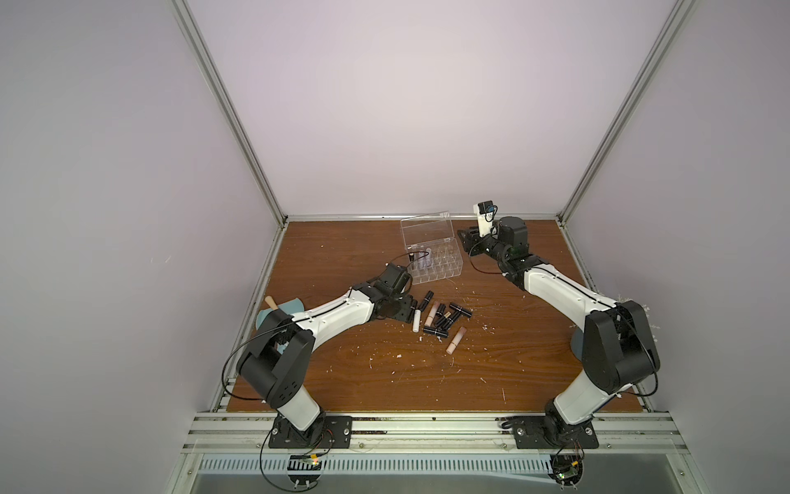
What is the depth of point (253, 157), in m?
1.03
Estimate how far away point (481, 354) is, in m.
0.88
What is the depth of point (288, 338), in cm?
50.3
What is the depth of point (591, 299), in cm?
51.8
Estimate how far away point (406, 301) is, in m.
0.82
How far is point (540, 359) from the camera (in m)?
0.87
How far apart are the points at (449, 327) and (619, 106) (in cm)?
85.7
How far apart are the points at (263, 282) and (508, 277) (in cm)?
87.4
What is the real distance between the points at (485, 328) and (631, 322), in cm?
49.4
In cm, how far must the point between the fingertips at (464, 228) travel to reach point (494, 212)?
14.3
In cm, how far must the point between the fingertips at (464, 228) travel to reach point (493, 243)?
14.6
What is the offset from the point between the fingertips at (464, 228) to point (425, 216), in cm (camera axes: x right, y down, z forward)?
-10.8, -4.8, 13.7
